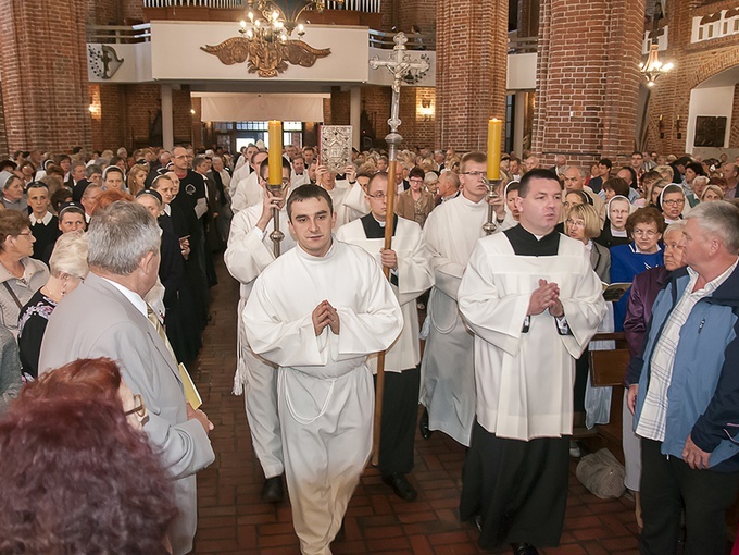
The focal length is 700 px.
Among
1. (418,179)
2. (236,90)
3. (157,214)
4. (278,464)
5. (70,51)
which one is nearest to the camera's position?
(278,464)

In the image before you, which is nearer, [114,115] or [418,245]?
[418,245]

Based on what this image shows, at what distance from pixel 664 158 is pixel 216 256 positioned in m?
11.1

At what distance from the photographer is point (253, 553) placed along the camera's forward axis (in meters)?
3.98

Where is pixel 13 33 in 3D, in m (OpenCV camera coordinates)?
(-7.58, -5.19, 14.86)

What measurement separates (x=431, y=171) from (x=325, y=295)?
27.7 ft

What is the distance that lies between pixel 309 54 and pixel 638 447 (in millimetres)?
18549

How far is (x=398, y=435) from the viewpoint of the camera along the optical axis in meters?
4.70

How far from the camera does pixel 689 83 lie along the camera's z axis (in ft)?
67.3

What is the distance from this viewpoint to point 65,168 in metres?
12.0

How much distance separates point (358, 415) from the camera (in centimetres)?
377

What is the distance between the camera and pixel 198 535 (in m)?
4.17

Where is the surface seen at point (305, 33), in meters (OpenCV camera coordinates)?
(-1.90, -7.28, 20.81)

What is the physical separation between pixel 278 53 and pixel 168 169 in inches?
496

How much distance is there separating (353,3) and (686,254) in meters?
21.9

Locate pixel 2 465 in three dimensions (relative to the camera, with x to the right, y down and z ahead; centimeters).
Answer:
(-63, 32, 120)

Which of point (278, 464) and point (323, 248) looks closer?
point (323, 248)

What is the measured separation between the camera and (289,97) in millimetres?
23497

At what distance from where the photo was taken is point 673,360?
3.37m

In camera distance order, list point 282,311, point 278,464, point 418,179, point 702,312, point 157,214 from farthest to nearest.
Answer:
point 418,179 > point 157,214 > point 278,464 > point 282,311 > point 702,312

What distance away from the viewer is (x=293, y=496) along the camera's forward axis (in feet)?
12.3

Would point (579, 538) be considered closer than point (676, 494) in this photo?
No

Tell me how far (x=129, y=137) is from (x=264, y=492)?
22.9 meters
